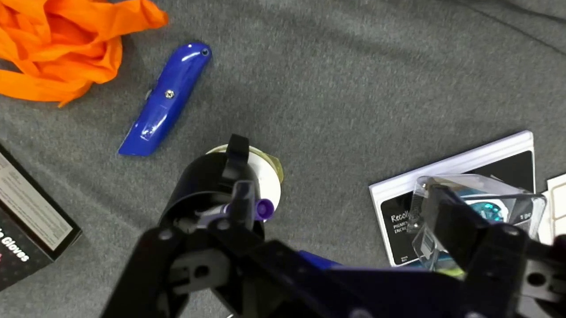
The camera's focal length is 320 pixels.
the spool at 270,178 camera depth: 350 mm.
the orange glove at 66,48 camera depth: 257 mm.
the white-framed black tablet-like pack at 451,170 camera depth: 395 mm.
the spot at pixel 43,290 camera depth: 396 mm.
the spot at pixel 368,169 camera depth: 388 mm.
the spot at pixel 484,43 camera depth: 348 mm.
